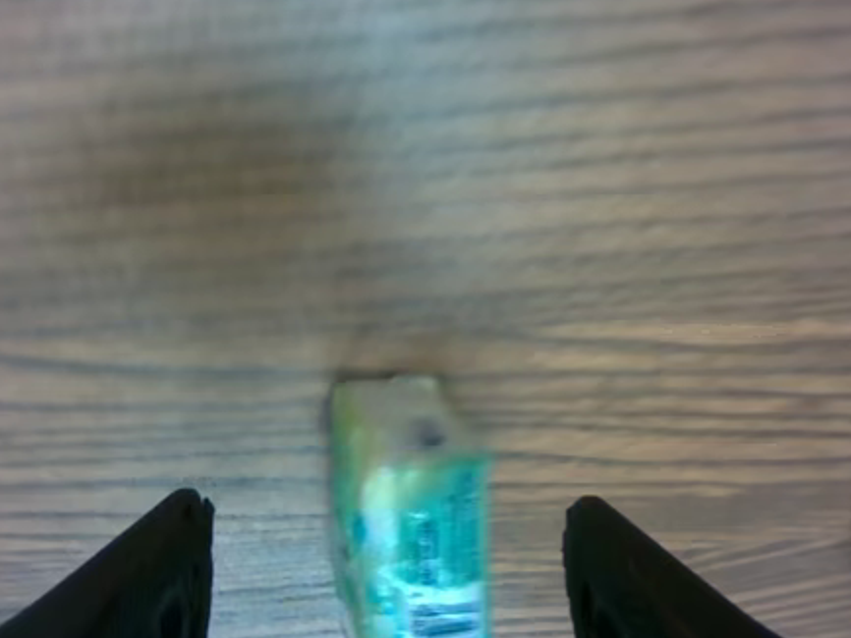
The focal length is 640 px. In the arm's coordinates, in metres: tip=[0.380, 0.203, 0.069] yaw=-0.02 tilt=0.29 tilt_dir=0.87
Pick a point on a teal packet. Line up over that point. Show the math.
Teal packet: pixel (411, 460)
Going straight down, the gripper lands at: (372, 437)
Gap right in the image: about 0.006 m
Gap up in the image: about -0.003 m
Image right, in the arm's axes = (cos(yaw), sin(yaw)) = (cos(-0.02), sin(-0.02)) = (1.000, -0.020)
Image up, in the arm's axes = (-sin(yaw), cos(yaw)) = (0.020, 1.000)
Move = gap right * image right + gap up * image up = 0.006 * (1.000, -0.020) + (-0.003) * (0.020, 1.000) = (0.006, -0.003) m
Target = tip + move = (0.380, 0.203) + (0.006, -0.003) = (0.386, 0.200) m
Length of the move = sqrt(0.006^2 + (-0.003)^2) = 0.007 m
Lined up before the move (within 0.02 m)? 0.007 < 0.02, so yes
